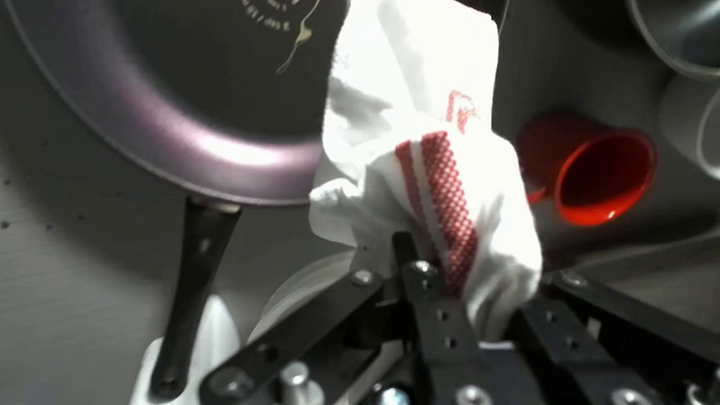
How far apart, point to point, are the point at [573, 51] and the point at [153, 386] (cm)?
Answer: 46.4
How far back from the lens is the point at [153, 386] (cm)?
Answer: 34.9
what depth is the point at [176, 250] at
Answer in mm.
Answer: 391
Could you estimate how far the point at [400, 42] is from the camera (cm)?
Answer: 14.5
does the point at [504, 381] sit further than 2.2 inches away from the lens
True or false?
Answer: True
